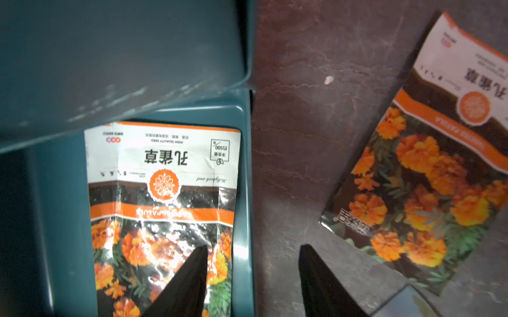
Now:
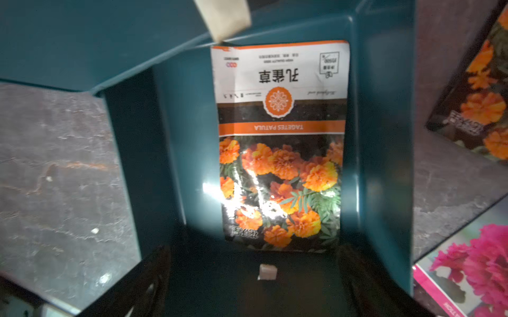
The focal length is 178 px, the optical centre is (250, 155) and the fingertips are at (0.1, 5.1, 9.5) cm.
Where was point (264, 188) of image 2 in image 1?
[144, 281]
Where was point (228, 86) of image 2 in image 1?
[108, 162]
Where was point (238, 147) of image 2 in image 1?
[118, 229]
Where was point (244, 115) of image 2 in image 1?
[125, 195]
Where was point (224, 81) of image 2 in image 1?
[102, 157]
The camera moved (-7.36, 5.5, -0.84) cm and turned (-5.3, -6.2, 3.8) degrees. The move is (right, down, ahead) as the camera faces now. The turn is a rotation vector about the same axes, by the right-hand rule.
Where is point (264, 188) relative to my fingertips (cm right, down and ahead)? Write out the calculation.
Same point in image 1: (144, 281)
Lens distortion: small
With the camera's turn undone = (144, 281) rotated by (5.3, 6.2, -3.8) degrees = (181, 257)
Shift in x = 181 - 264 = -83 px
Pixels from centre = 181 - 250 = -69 px
Depth = (focal length * move right - pixels from centre * move ahead) / shift = (178 * (-7.36) - (-69) * (-0.84)) / (-83) = (-1310.08 - 57.96) / (-83) = -1368.04 / (-83) = 16.5 cm
Right of the camera ≈ 1.2 cm
Down from the camera ≈ 2.8 cm
Offset = (right, down, depth) - fingertips = (1.2, 2.8, 16.5) - (0.1, 5.1, 9.5) = (1.1, -2.3, 7.0) cm
Between the fingers? no
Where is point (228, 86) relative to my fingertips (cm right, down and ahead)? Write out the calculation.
Same point in image 1: (108, 162)
Lens distortion: small
With the camera's turn undone = (108, 162) rotated by (5.3, 6.2, -3.8) degrees = (137, 154)
Shift in x = 137 - 228 = -91 px
Pixels from centre = 137 - 250 = -113 px
Depth = (focal length * move right - pixels from centre * move ahead) / shift = (178 * (-7.36) - (-113) * (-0.84)) / (-91) = (-1310.08 - 94.92) / (-91) = -1405 / (-91) = 15.4 cm
Right of the camera ≈ -1.9 cm
Down from the camera ≈ -5.6 cm
Offset = (right, down, depth) - fingertips = (-1.9, -5.6, 15.4) - (0.1, 5.1, 9.5) = (-2.0, -10.7, 5.9) cm
Between the fingers? no
